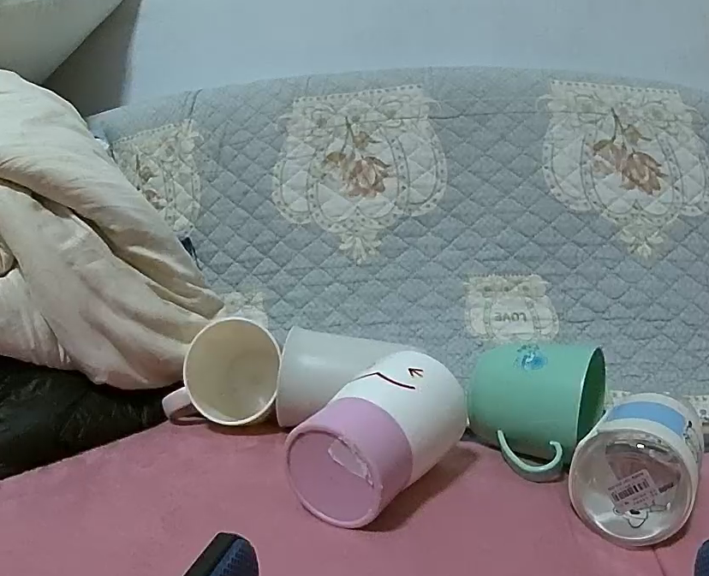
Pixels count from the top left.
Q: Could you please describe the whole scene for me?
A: Several cups and mugs are lying on their sides in a loose row on a soft-looking surface. Behind them is a quilted cover with floral patches, and a bundle of bulky fabric is heaped on the left. The dark tips of the gripper show at the bottom edge.
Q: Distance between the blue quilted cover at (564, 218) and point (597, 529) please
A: ~0.325 m
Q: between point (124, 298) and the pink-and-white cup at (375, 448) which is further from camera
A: point (124, 298)
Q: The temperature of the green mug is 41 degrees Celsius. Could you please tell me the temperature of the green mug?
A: The green mug is at 41 degrees Celsius.
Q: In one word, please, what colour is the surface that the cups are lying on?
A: Pink
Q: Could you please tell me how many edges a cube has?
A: Twelve edges
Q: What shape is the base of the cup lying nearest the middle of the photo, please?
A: Its base is round.
